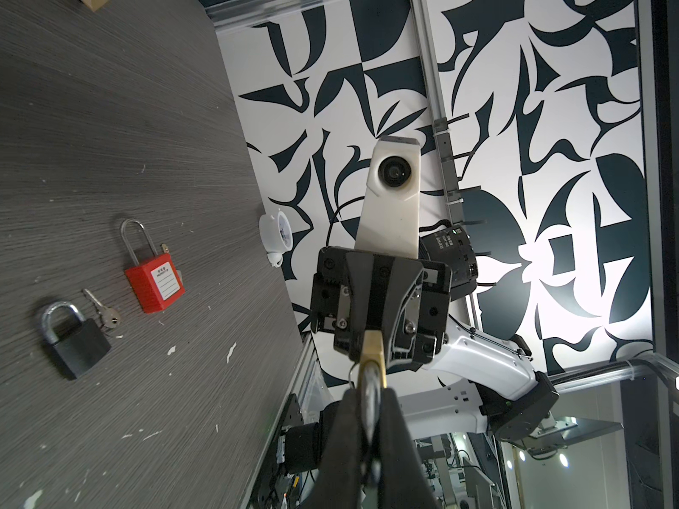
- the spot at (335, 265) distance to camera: 0.208 metres.
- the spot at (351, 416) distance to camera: 0.081 metres.
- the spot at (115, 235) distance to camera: 0.291 metres.
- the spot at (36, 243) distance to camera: 0.228 metres.
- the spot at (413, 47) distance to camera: 0.629 metres.
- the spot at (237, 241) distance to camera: 0.517 metres.
